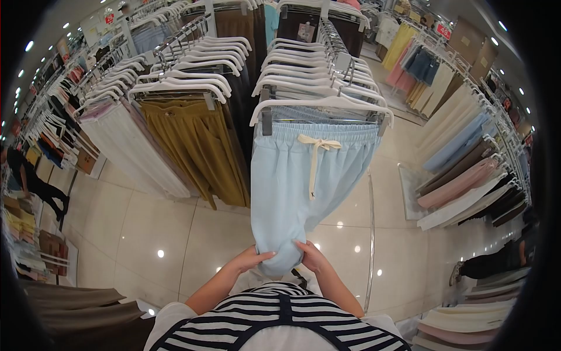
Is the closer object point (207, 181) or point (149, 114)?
point (149, 114)

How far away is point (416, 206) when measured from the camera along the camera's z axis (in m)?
1.382

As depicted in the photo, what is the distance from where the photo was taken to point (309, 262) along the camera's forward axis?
452 millimetres

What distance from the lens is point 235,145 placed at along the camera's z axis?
63.5 centimetres

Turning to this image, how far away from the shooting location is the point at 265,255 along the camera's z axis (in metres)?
0.452

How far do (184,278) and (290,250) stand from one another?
1.210 meters

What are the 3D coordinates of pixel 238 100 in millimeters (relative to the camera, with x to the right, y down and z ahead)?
(-110, -266, 579)

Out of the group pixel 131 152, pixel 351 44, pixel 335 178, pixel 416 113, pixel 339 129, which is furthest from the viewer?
pixel 416 113

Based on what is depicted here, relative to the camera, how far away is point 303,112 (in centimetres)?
44.5

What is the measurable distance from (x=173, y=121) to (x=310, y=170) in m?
0.435

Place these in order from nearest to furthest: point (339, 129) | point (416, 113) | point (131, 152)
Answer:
point (339, 129) → point (131, 152) → point (416, 113)

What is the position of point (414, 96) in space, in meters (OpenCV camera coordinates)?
(1.937, -1.073, 1.632)

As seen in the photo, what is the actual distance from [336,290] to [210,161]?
611mm

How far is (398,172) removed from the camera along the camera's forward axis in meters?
1.562

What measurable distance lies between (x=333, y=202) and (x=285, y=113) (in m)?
0.443

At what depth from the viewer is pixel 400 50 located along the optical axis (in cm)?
139.3

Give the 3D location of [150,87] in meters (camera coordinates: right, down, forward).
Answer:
(-0.338, -0.252, 0.379)

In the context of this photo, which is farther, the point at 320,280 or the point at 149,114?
the point at 149,114

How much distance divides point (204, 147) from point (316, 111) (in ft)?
1.247

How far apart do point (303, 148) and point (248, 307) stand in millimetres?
341

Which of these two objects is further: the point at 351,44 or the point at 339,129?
the point at 351,44

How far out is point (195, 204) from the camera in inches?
56.36

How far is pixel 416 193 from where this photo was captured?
1458mm
